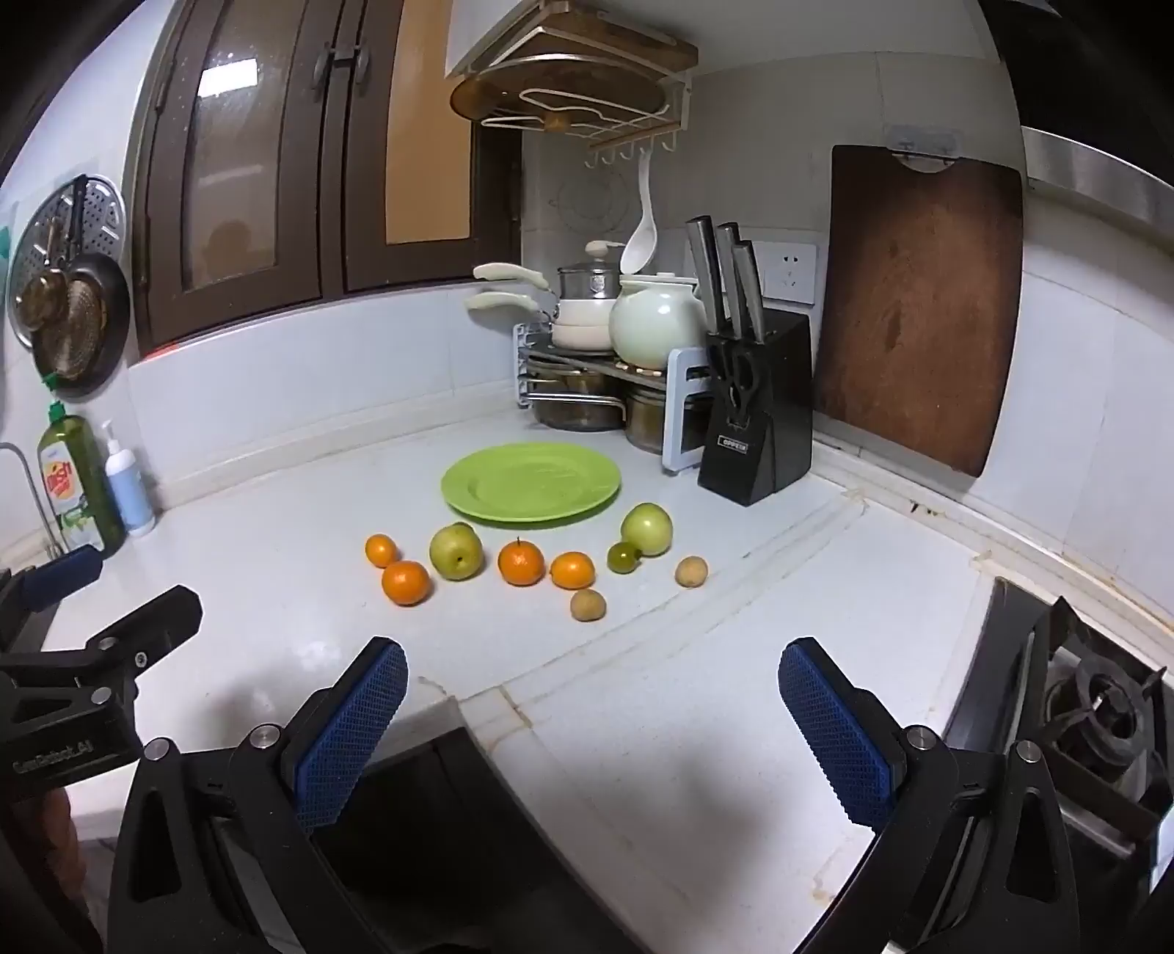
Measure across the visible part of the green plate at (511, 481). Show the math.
Real size ≈ 21.9 cm
Edges: (441, 485), (620, 479)
Apparent size = sqrt((620 - 441)^2 + (485 - 479)^2) = 179 px
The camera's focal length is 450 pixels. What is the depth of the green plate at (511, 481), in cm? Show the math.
Depth = focal length * real size / apparent size = 450 * 21.9 / 179 = 55.1 cm
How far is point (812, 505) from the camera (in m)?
0.53
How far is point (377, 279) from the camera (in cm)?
66.9
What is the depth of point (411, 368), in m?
0.72
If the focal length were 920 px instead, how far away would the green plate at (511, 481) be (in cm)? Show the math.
Depth = focal length * real size / apparent size = 920 * 21.9 / 179 = 112.6 cm
